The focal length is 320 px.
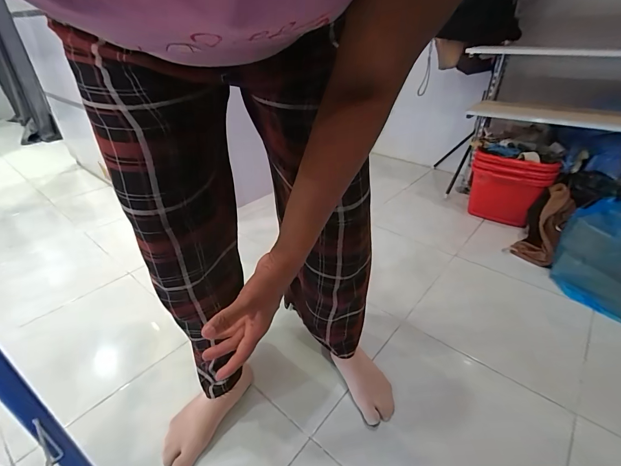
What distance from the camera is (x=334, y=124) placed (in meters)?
0.370

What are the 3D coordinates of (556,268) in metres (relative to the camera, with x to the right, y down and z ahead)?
(0.785, 0.114, 1.035)

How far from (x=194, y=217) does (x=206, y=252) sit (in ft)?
0.225

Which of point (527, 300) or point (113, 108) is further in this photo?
point (527, 300)

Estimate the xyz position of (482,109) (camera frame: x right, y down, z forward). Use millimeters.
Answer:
(707, -510, 1335)

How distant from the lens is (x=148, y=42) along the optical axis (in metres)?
0.228

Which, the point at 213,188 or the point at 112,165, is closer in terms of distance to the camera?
the point at 112,165

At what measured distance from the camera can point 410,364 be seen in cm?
81.3

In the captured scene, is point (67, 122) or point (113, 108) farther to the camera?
point (67, 122)

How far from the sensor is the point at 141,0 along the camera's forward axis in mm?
170

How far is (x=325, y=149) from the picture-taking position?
0.377m

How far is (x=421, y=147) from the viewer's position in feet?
5.672

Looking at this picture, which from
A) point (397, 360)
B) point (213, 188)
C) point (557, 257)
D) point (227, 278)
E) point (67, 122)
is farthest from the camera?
point (67, 122)

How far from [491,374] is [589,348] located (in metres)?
0.457

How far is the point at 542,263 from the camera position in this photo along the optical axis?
1.092 m

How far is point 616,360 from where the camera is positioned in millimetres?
920

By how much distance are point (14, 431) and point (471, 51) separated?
182.2 centimetres

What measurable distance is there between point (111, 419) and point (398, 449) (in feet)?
1.900

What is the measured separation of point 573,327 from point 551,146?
2.216 ft

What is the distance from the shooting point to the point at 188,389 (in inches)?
27.91

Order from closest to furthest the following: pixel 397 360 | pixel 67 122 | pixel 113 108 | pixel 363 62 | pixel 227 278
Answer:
pixel 363 62
pixel 113 108
pixel 227 278
pixel 397 360
pixel 67 122

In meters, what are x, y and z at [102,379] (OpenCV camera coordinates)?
(-0.531, 0.372, 0.819)

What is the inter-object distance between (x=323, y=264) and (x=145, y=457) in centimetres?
50.4
